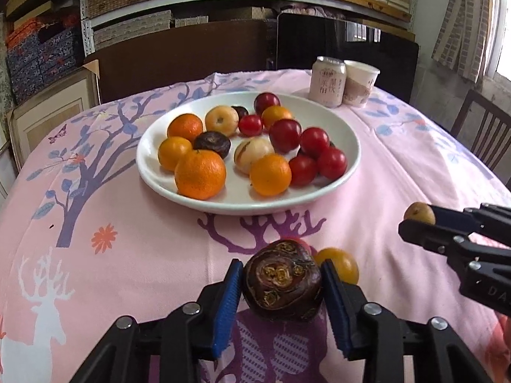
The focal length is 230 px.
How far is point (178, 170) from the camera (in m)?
0.175
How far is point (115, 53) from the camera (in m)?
0.643
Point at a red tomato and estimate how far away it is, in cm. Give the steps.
Pixel: (304, 167)
Endpoints: (303, 155), (303, 186)
Span in the image = 186 - 155 = 31 px
Actual span ≈ 2.9 cm
Distance from the camera = focal length · actual span / span in the image = 230 · 2.9 / 31 = 21.5 cm
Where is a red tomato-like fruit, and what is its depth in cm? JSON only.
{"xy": [333, 161], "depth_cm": 19.8}
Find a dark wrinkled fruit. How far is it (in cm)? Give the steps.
Pixel: (283, 279)
Endpoints: (244, 278), (320, 281)
Span in the image = √((320 - 244)² + (281 - 278)²) = 76 px
Actual span ≈ 3.7 cm
Distance from the camera = focal length · actual span / span in the image = 230 · 3.7 / 76 = 11.2 cm
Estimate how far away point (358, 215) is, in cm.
21.2
